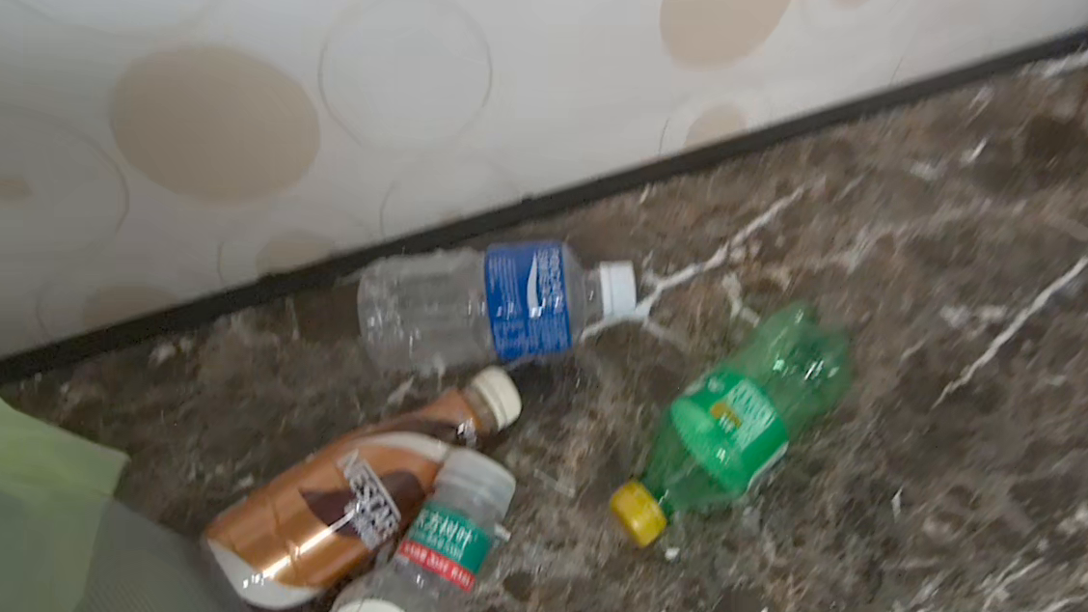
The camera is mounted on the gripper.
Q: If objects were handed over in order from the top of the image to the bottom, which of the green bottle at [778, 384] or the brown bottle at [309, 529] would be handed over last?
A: the brown bottle
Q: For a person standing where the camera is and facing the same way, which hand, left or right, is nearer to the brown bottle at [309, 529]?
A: left
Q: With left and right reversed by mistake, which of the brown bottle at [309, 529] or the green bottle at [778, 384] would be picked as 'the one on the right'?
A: the brown bottle
